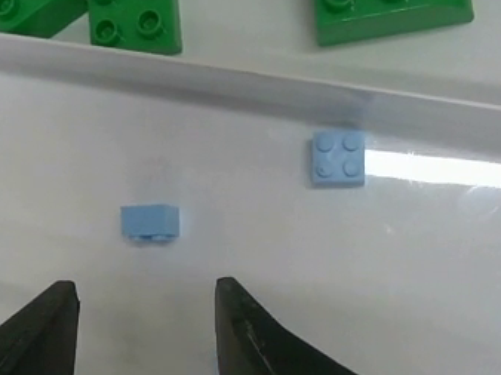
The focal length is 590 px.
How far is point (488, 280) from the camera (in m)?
0.176
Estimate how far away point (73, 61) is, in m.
0.204
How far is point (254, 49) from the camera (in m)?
0.202
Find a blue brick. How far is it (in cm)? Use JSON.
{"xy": [335, 148], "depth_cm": 18.3}
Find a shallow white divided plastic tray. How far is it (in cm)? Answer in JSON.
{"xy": [478, 267], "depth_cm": 17.7}
